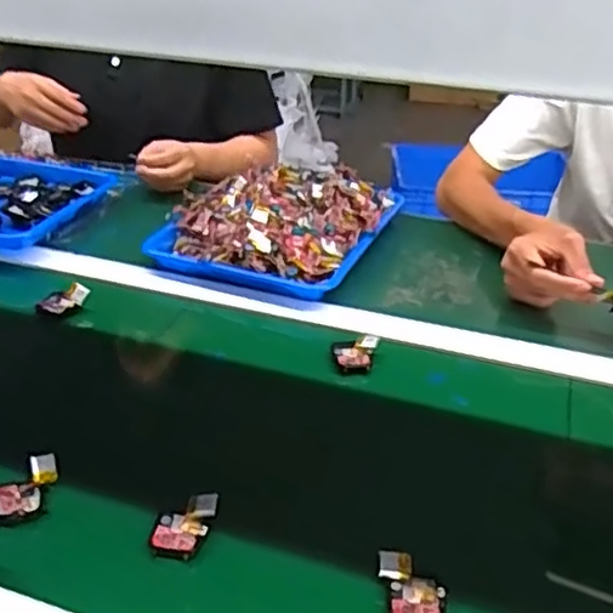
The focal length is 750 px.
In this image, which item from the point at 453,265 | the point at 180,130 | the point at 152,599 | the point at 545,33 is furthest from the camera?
the point at 180,130

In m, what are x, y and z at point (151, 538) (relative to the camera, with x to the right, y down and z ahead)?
(-0.110, 0.164, 0.527)

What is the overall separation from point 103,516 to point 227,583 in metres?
0.109

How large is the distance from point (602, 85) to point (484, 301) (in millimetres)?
622

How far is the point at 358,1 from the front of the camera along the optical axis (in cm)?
24.6

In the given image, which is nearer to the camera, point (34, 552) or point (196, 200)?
point (34, 552)

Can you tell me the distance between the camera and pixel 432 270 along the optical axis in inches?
34.60

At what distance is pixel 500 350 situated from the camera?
0.748 m

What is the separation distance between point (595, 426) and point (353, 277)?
0.980 feet

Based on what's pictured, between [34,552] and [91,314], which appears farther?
[91,314]

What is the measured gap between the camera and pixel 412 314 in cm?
80.5

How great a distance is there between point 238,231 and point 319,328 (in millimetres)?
152

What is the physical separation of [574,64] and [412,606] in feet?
1.206

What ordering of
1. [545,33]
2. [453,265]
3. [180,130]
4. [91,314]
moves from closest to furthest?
[545,33], [91,314], [453,265], [180,130]

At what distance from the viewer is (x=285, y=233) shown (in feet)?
2.824

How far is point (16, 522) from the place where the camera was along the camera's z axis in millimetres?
548

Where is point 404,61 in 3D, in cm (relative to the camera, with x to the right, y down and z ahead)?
(3.3, -8.3, 25.1)

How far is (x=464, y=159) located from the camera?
3.353 feet

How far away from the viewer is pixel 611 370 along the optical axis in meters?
0.725

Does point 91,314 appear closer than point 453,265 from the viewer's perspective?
Yes

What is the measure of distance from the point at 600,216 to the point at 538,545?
45.3 centimetres

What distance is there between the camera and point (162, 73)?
3.775 ft

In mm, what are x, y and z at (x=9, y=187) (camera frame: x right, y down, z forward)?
(-412, -165, 1020)
